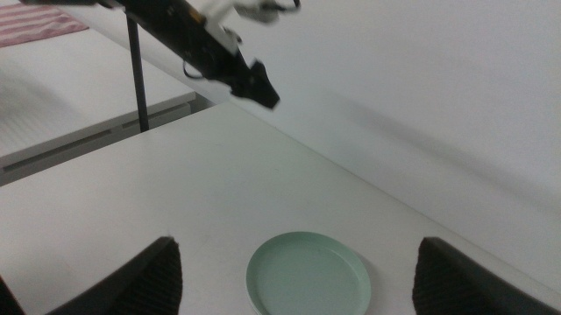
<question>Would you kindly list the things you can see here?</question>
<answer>Bowl, table, black mechanical arm, dark pole, striped cloth, gripper fingers</answer>
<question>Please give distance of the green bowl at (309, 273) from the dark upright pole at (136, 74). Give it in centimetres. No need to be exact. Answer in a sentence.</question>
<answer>The distance from the green bowl at (309, 273) to the dark upright pole at (136, 74) is 54 cm.</answer>
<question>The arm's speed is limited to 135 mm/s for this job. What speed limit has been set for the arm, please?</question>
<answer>135 mm/s</answer>
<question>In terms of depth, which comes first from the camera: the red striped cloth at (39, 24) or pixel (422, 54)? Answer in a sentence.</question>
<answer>Weighing the red striped cloth at (39, 24) against pixel (422, 54) for camera distance, the nearer is pixel (422, 54).</answer>
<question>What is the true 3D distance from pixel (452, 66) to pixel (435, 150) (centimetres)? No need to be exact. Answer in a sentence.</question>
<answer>Pixel (452, 66) and pixel (435, 150) are 15 cm apart.</answer>
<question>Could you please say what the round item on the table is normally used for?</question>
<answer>Holding or serving food</answer>
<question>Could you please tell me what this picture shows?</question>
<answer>A pale green bowl sits on a light tabletop between two dark gripper fingers, with a blurry black mechanical arm above it and a white surface behind.</answer>
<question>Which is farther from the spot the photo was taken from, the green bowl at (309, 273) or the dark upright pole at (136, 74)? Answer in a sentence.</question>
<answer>Of the green bowl at (309, 273) and the dark upright pole at (136, 74), the more remote from the camera is the dark upright pole.</answer>
